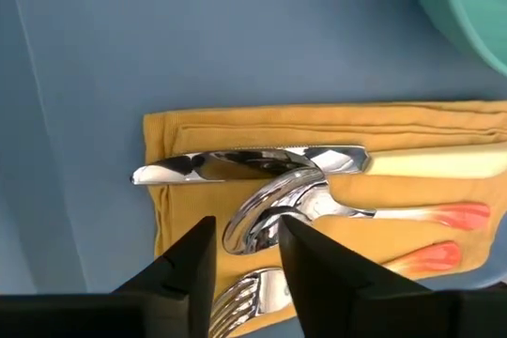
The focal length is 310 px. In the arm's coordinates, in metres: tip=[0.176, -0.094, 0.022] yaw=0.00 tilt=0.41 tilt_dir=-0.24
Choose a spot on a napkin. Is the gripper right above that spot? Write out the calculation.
Napkin: at (196, 132)
Spot straight below the gripper: (238, 217)
Error right in the image ≈ -0.014 m
Error up in the image ≈ 0.034 m
Image right, in the arm's axes = (cos(yaw), sin(yaw)) = (cos(0.00), sin(0.00)) = (1.000, 0.000)
Image up, in the arm's axes = (-sin(yaw), cos(yaw)) = (0.000, 1.000)
Move = error right × image right + error up × image up = -0.014 × (1.000, 0.000) + 0.034 × (0.000, 1.000) = (-0.014, 0.034) m
New position = tip + move = (0.176, -0.094) + (-0.014, 0.034) = (0.162, -0.060) m
Length of the move = √((-0.014)² + 0.034²) = 0.037 m
Lined up (within 0.02 m)? 0.037 ≥ 0.02, so no
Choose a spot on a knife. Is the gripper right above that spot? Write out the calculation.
Knife: at (289, 163)
Spot straight below the gripper: (238, 217)
Error right in the image ≈ 0.022 m
Error up in the image ≈ 0.018 m
Image right, in the arm's axes = (cos(yaw), sin(yaw)) = (cos(0.00), sin(0.00)) = (1.000, 0.000)
Image up, in the arm's axes = (-sin(yaw), cos(yaw)) = (0.000, 1.000)
Move = error right × image right + error up × image up = 0.022 × (1.000, 0.000) + 0.018 × (0.000, 1.000) = (0.022, 0.018) m
New position = tip + move = (0.176, -0.094) + (0.022, 0.018) = (0.198, -0.076) m
Length of the move = √(0.022² + 0.018²) = 0.028 m
Lined up (within 0.02 m)? 0.028 ≥ 0.02, so no
